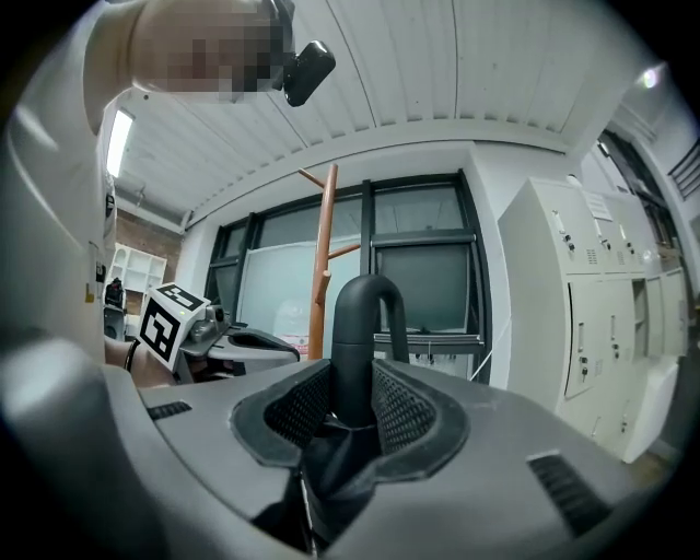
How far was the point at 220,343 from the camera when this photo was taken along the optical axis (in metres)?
0.161

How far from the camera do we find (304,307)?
2.770 feet

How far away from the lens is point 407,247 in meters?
1.406

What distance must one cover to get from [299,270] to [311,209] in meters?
0.811

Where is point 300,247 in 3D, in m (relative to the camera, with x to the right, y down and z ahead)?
(-0.578, -0.326, 1.752)

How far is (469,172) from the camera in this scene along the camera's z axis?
43.36 inches

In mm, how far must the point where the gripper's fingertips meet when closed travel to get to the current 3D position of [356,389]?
26

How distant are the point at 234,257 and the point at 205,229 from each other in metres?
0.993

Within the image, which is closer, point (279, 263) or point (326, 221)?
point (326, 221)

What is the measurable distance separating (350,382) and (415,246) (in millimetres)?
1414

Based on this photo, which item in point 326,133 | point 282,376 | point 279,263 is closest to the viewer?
point 282,376

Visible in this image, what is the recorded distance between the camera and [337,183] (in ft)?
5.340

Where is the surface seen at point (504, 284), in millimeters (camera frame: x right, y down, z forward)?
(910, 46, 782)

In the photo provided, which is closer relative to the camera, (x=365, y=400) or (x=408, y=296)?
(x=365, y=400)

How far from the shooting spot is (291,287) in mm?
1661

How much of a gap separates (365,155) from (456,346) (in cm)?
174.5

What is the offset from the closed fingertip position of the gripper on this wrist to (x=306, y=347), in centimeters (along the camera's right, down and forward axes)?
(-22.9, 30.6, 68.7)

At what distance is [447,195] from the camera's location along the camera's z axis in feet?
4.750

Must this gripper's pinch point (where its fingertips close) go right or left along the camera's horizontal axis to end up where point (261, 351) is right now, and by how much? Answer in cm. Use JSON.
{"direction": "left", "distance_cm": 10.5}

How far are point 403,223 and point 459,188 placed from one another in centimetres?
69.4

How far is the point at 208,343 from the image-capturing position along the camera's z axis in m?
0.145

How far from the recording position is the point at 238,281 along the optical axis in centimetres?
191.6

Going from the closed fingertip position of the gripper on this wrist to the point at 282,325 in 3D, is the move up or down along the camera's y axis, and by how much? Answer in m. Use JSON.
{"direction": "down", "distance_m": 0.197}

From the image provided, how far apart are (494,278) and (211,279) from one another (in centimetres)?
352.9

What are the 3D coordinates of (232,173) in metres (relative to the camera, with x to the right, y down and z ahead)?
(-1.584, -1.370, 1.673)

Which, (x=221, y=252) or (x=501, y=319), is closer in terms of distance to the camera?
(x=501, y=319)

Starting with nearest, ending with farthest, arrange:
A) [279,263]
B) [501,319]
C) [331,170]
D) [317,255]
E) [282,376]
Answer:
[282,376] → [317,255] → [331,170] → [501,319] → [279,263]
